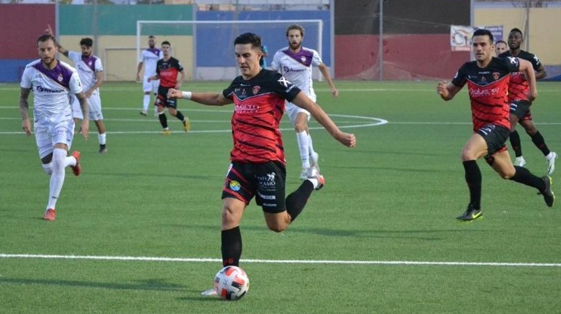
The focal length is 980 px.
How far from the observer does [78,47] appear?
5765cm

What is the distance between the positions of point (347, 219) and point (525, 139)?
1247cm

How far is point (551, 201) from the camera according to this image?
11.9 metres

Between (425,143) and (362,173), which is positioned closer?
(362,173)

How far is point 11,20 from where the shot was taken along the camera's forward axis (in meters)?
58.2

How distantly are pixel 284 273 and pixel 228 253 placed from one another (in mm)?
923

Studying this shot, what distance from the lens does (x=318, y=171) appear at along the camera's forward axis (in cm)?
1603

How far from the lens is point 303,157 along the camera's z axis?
611 inches

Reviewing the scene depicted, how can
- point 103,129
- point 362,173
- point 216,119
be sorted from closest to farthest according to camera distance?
point 362,173 → point 103,129 → point 216,119

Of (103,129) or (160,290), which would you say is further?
(103,129)

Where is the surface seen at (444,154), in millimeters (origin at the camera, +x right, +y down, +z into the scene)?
(3237, -43, 19358)

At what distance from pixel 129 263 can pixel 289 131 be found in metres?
16.3

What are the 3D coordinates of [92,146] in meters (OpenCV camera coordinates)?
(-4.21, -0.23, 21.77)

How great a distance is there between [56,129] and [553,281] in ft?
22.1

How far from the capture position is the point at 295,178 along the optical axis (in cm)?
1592

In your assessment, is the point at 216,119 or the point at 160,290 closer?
the point at 160,290

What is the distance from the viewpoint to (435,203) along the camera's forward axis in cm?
1309

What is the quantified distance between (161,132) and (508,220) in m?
15.1

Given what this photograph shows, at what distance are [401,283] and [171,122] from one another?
21122 mm

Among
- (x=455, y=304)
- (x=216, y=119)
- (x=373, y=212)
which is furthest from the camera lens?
(x=216, y=119)

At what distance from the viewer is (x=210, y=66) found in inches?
2182

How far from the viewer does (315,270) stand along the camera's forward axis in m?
8.82

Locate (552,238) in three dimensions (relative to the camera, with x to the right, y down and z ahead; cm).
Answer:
(287, 86, 1037)
